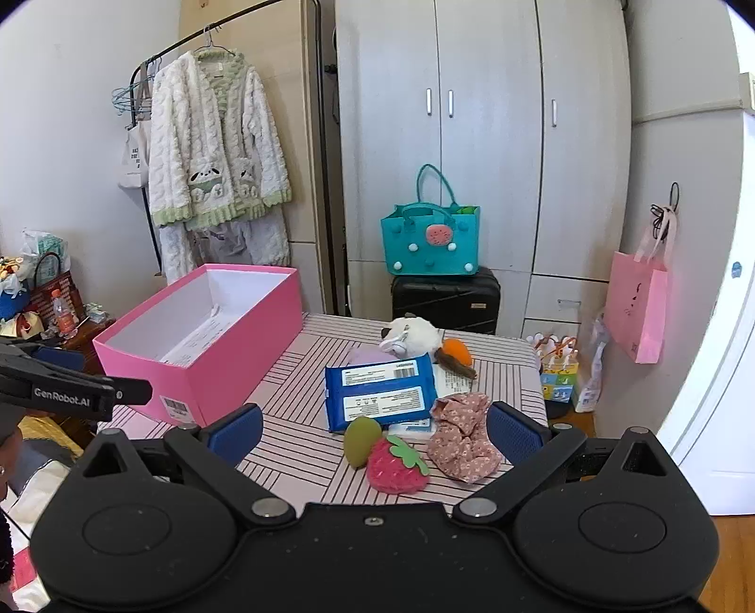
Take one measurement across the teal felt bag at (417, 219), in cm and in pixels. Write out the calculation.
True size ~ 30.1 cm
Edge pixels: (381, 219), (479, 219)
Size in pixels = 479 - 381 = 98 px
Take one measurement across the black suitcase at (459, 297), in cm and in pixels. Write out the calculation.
True size ~ 35.2 cm
Edge pixels: (391, 289), (500, 302)
Size in pixels = sqrt((500 - 391)**2 + (302 - 289)**2) = 110 px
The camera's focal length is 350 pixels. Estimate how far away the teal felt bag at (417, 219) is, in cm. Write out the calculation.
Depth = focal length * true size / size in pixels = 350 * 30.1 / 98 = 107.5 cm
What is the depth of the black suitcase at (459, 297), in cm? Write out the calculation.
Depth = focal length * true size / size in pixels = 350 * 35.2 / 110 = 112.0 cm
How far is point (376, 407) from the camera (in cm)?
39.7
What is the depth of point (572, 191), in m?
1.023
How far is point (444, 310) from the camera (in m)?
1.114
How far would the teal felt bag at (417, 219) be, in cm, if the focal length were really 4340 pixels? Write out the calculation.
Depth = focal length * true size / size in pixels = 4340 * 30.1 / 98 = 1333.0 cm
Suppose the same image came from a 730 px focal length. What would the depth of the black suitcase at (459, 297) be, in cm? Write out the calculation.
Depth = focal length * true size / size in pixels = 730 * 35.2 / 110 = 233.6 cm
